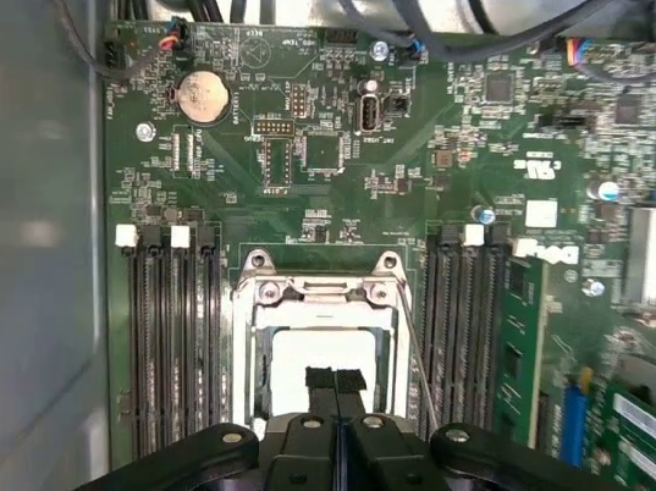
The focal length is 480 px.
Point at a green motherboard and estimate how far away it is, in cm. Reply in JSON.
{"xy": [314, 148], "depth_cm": 20.3}
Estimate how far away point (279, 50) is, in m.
0.198
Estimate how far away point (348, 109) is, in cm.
20.3
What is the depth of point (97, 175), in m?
0.195
